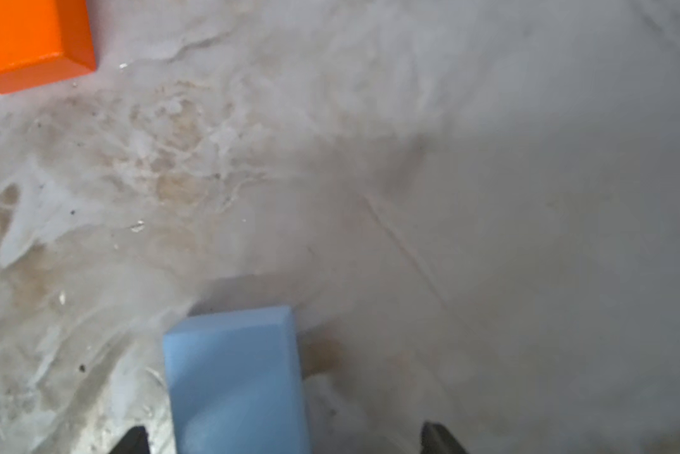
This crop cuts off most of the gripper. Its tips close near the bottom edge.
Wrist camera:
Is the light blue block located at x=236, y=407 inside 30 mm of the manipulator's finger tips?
Yes.
